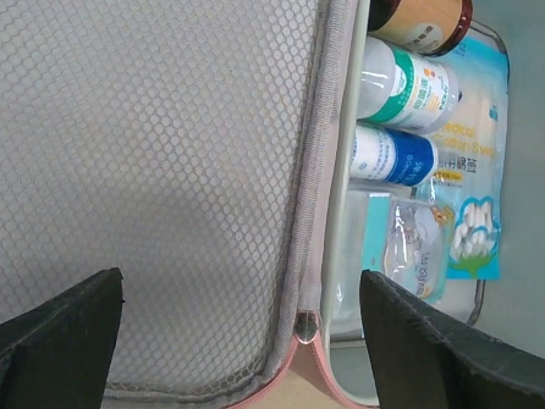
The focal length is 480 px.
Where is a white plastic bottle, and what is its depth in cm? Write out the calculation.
Position in the image: (408, 93)
Opposite edges: (398, 128), (416, 56)
Size in pixels = √((416 − 398)² + (128 − 56)²) = 74 px
Actual size ≈ 4.1 cm
Distance from the camera = focal length × actual size ÷ size in pixels = 480 × 4.1 ÷ 74 = 26.6 cm
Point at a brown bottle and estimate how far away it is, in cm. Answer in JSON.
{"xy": [419, 12], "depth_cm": 26.8}
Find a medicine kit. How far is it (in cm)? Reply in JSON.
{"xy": [117, 86], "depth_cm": 16.5}
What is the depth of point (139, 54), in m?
0.169
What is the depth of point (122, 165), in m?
0.169
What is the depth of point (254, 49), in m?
0.184
